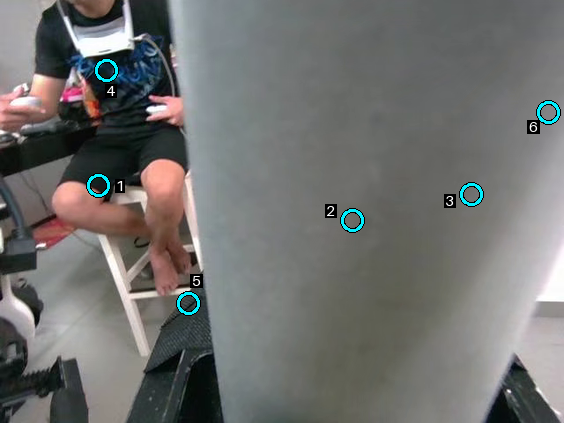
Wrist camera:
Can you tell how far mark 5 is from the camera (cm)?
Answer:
around 7.6 cm
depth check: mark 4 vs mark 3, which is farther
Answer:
mark 4
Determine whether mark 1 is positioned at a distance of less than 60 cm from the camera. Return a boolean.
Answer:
false
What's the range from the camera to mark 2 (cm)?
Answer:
around 4.5 cm
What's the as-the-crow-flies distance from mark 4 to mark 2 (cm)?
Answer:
around 122.6 cm
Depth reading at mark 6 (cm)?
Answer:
around 4.0 cm
